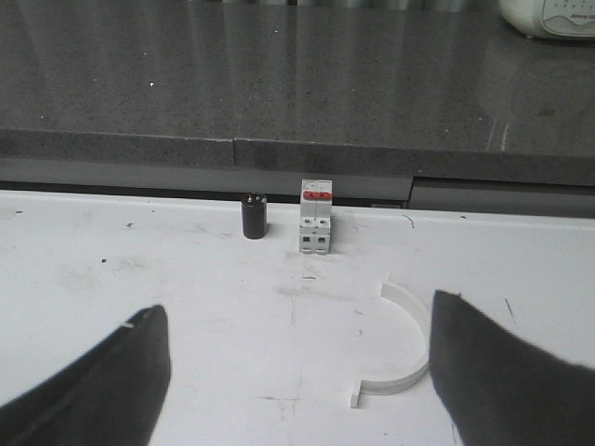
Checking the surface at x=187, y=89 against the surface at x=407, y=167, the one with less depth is the surface at x=407, y=167.
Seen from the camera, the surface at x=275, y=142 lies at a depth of 21.6 inches.
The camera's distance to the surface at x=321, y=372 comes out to 16.5 inches.
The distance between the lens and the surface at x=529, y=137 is 22.1 inches.
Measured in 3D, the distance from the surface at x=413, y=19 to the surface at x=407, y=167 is 21.6 inches.
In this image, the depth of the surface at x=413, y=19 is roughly 37.7 inches.
